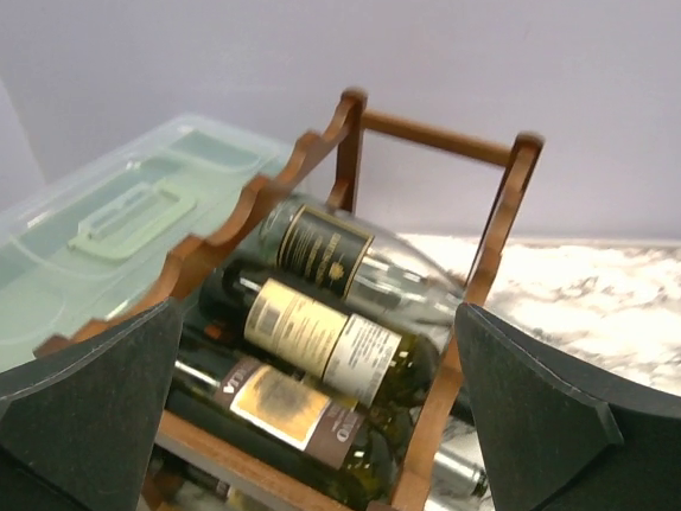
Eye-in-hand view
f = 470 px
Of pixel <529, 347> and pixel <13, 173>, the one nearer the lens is pixel <529, 347>.
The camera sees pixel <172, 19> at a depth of 55 cm.
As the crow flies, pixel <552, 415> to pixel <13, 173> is 71 cm.
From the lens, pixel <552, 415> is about 8 cm away.
